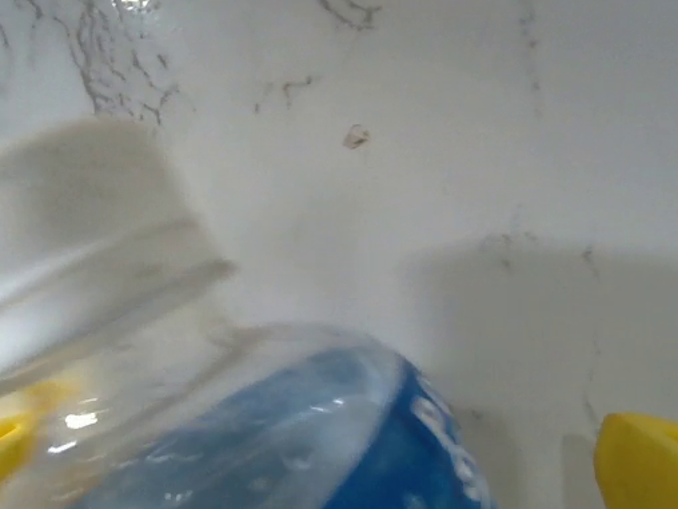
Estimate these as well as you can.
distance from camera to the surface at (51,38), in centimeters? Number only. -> 9.4
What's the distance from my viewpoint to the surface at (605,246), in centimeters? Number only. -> 11.4
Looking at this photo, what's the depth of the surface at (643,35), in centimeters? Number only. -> 11.5
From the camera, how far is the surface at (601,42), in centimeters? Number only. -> 11.3
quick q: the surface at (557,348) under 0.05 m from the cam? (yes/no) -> no
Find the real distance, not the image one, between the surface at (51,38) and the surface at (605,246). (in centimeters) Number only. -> 11.8
